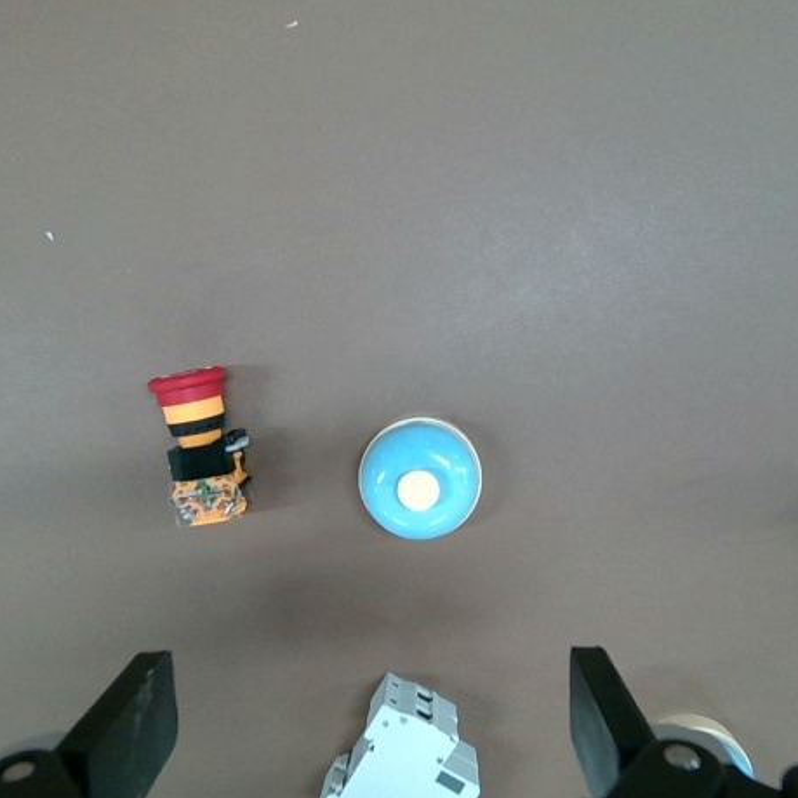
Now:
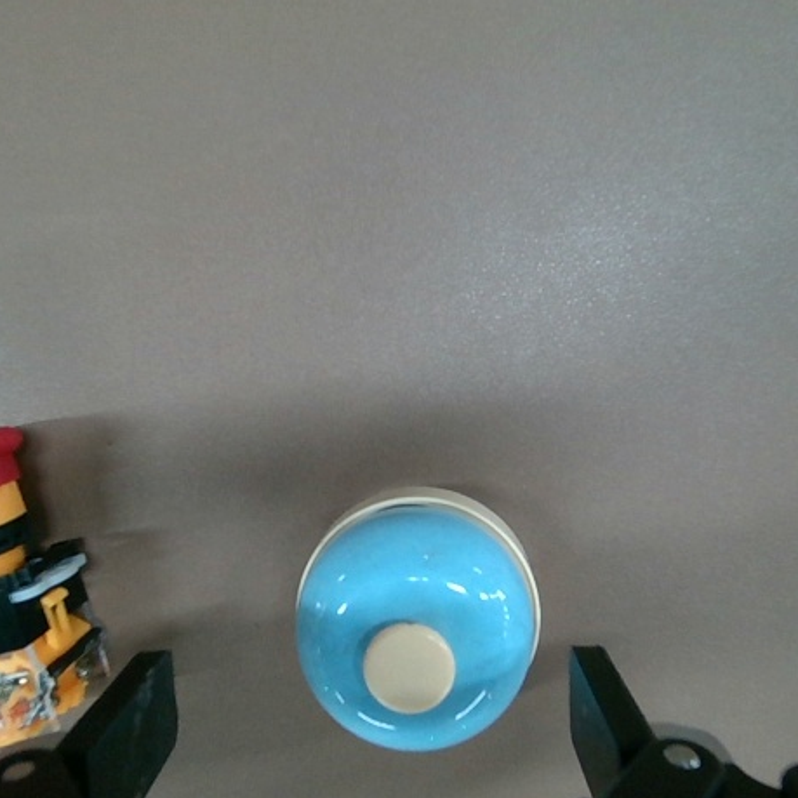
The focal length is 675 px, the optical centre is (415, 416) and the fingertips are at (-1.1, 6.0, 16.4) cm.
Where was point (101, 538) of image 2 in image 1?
[257, 429]
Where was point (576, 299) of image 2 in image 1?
[512, 326]
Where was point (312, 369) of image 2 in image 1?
[376, 350]
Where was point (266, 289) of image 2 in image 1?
[356, 307]
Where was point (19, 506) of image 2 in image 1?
[221, 408]
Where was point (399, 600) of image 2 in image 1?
[414, 462]
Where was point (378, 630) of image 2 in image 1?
[404, 474]
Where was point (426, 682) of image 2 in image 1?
[425, 497]
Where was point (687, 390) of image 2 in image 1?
[565, 376]
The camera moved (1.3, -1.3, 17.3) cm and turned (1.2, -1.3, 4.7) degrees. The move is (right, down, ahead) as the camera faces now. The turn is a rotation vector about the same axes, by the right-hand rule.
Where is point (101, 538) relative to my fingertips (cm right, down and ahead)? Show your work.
In image 1: (257, 429)
Lens distortion: small
Corrected for the turn = (257, 429) rotated by (-1.2, 1.3, -4.7) degrees = (275, 455)
Disparity in x = 275 - 101 = 174 px
Pixels from centre = 275 - 415 = -140 px
Depth = (focal length × move right - pixels from centre × move ahead) / disparity = (675 × 1.3 - (-140) × 17.3) / 174 = (877.5 - (-2422)) / 174 = 3299.5 / 174 = 19.0 cm
Right of the camera = (x - centre x) × depth / focal length = (101 - 415) × 19.0 / 675 = -8.8 cm
Down from the camera = (y - centre y) × depth / focal length = (538 - 416) × 19.0 / 675 = 3.4 cm
From the fingertips = (right, down, depth) - fingertips = (-8.8, 3.4, 19.0) - (-1.1, 6.0, 16.4) = (-7.7, -2.6, 2.6) cm
Between the fingers? no
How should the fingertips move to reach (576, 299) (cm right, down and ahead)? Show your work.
In image 1: (512, 326)
Lens distortion: small
Corrected for the turn = (512, 326) rotated by (-1.2, 1.3, -4.7) degrees = (520, 332)
Disparity in x = 520 - 576 = -56 px
Pixels from centre = 520 - 415 = 105 px
Depth = (focal length × move right - pixels from centre × move ahead) / disparity = (675 × 1.3 - 105 × 17.3) / (-56) = (877.5 - 1816.5) / (-56) = -939 / (-56) = 16.8 cm
Right of the camera = (x - centre x) × depth / focal length = (576 - 415) × 16.8 / 675 = 4.0 cm
Down from the camera = (y - centre y) × depth / focal length = (299 - 416) × 16.8 / 675 = -2.9 cm
From the fingertips = (right, down, depth) - fingertips = (4.0, -2.9, 16.8) - (-1.1, 6.0, 16.4) = (5.1, -8.9, 0.4) cm
Between the fingers? no
